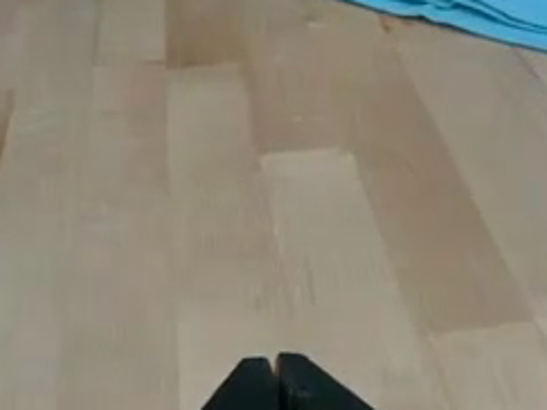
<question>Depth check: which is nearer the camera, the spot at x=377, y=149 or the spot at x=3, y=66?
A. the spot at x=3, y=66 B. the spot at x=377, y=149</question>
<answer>B</answer>
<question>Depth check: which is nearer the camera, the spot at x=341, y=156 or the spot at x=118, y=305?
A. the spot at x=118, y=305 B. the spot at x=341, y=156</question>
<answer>A</answer>
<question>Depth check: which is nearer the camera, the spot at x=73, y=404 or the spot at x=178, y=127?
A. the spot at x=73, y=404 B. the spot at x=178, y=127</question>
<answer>A</answer>
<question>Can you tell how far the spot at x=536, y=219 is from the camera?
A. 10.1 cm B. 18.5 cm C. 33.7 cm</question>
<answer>C</answer>
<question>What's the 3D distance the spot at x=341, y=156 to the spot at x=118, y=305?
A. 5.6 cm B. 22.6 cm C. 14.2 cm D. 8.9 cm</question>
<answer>C</answer>
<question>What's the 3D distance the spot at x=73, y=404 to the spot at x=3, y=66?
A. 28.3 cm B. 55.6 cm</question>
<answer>A</answer>
